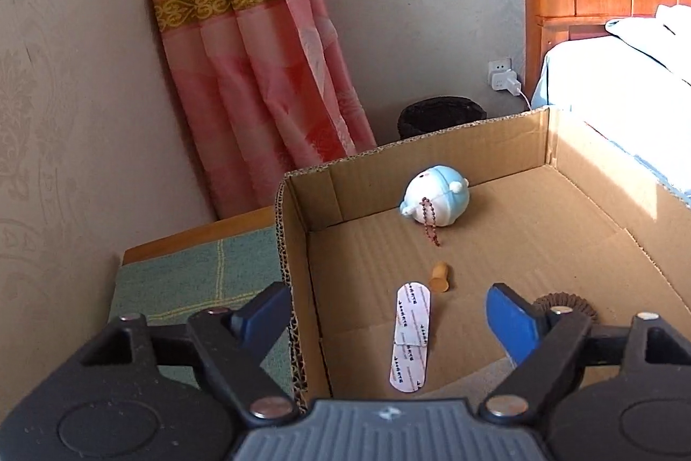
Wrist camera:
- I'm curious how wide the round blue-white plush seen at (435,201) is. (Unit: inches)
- About 1.9 inches, judging by the image.
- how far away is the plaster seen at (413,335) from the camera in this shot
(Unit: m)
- 0.233 meters or so.
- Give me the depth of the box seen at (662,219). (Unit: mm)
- I'd say 230 millimeters.
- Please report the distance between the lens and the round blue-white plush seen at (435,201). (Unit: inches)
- That's 11.5 inches.
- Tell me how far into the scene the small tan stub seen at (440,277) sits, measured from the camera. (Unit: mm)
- I'd estimate 262 millimeters.
